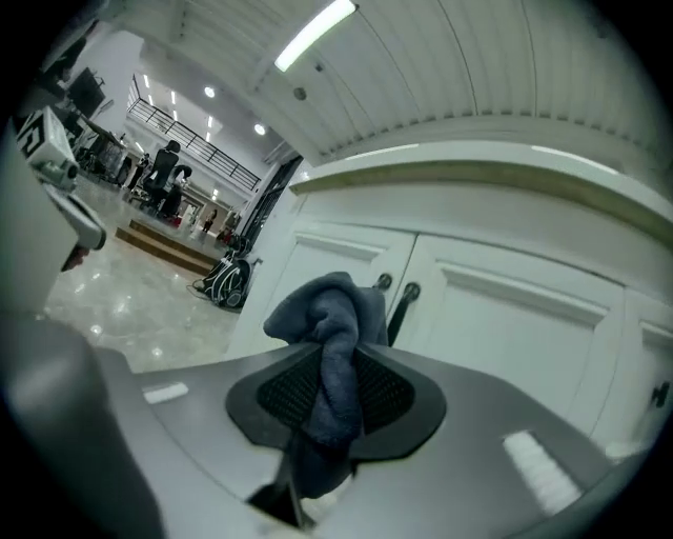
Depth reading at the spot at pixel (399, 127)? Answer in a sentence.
The spot at pixel (399, 127) sits 1.684 m from the camera.

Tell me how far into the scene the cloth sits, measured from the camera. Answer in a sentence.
The cloth has a depth from the camera of 0.095 m.

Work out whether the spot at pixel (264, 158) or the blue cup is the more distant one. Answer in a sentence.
I can't see the blue cup here.

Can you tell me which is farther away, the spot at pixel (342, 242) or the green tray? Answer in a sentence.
I can't find the green tray in this picture.

